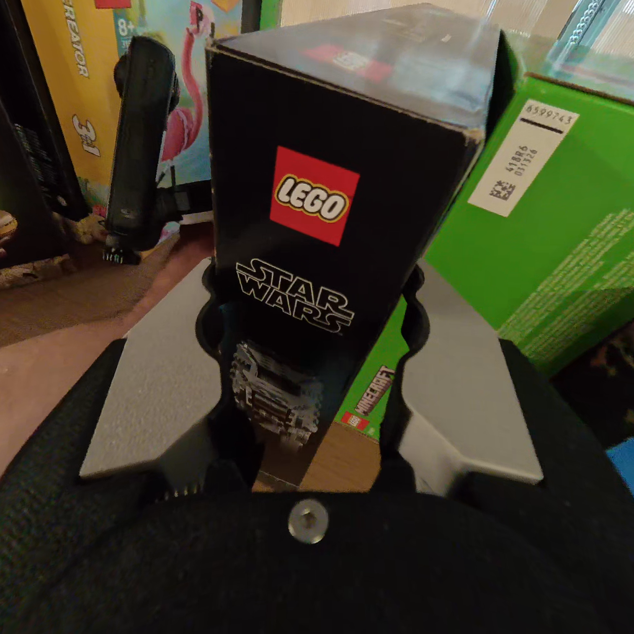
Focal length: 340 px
distance camera point column 292, row 96
=> Somewhere near 6.5 cm.
Is point column 80, row 288 or point column 616, row 365 the nearer one?
=> Point column 616, row 365 is closer to the camera.
When you look at this photo, can you tell me which of the two, point column 235, row 354 or point column 418, row 167, is positioned farther away from the camera that took it?
=> Probably point column 235, row 354.
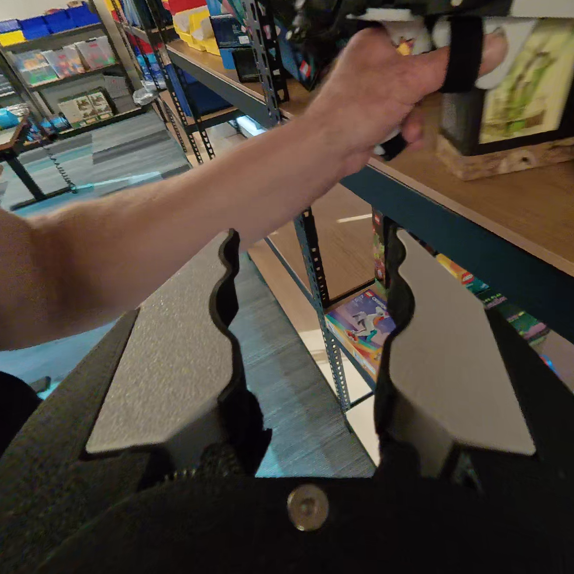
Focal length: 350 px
distance camera point column 463, row 162
=> Somewhere near 29.5 cm.
Is point column 403, row 280 or point column 276, row 398 the nearer one?
=> Point column 403, row 280 is closer to the camera.
When you look at this photo, can you tell me which of the two, point column 187, row 397 or point column 303, row 341, is positioned farther away from the camera that took it?
=> Probably point column 303, row 341.
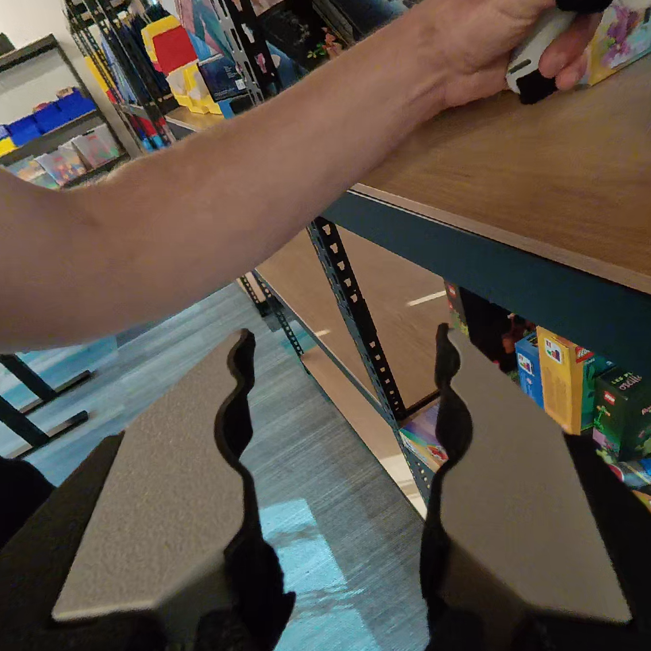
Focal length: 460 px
distance camera point column 374, row 564
=> Somewhere near 135.0 cm.
Is point column 303, row 485 or point column 528, row 310 the nearer one?
=> Point column 528, row 310 is closer to the camera.
When you look at this photo, can you tell me which of the two, point column 268, row 608 or point column 634, row 100, is positioned farther away from the camera that took it?
=> Probably point column 634, row 100.
